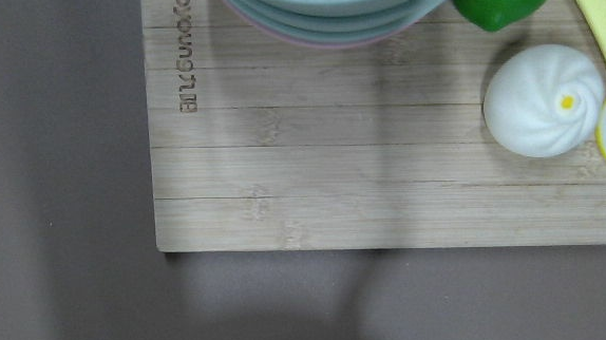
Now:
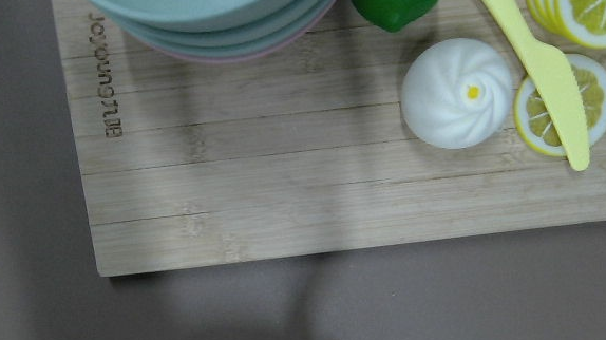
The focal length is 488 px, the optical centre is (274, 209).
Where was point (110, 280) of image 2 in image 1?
[166, 256]
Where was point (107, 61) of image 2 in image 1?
[189, 34]
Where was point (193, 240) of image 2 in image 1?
[256, 223]
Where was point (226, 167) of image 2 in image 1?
[297, 153]
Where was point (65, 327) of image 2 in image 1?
[116, 298]
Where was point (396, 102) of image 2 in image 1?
[478, 104]
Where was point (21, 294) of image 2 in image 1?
[75, 260]
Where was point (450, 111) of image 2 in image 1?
[540, 119]
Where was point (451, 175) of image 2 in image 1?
[523, 183]
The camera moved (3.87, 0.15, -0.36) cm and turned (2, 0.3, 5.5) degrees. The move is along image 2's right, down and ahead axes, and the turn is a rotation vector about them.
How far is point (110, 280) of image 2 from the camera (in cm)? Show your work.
Match in image 1: (166, 256)
Lens distortion: small
Without the rotation = (166, 256) rotated by (-2, -0.3, -5.5) degrees = (169, 284)
Disparity in x = 169 − 110 = 59 px
Pixels from centre = 169 − 274 = -105 px
Depth = (focal length × move right − pixels from centre × move ahead) ÷ disparity = (488 × 3.87 − (-105) × (-0.36)) ÷ 59 = (1888.56 − 37.8) ÷ 59 = 1850.76 ÷ 59 = 31.4 cm
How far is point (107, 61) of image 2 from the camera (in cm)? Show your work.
Match in image 1: (189, 34)
Lens distortion: small
Without the rotation = (189, 34) rotated by (-2, -0.3, -5.5) degrees = (172, 62)
Disparity in x = 172 − 107 = 65 px
Pixels from centre = 172 − 274 = -102 px
Depth = (focal length × move right − pixels from centre × move ahead) ÷ disparity = (488 × 3.87 − (-102) × (-0.36)) ÷ 65 = (1888.56 − 36.72) ÷ 65 = 1851.84 ÷ 65 = 28.5 cm
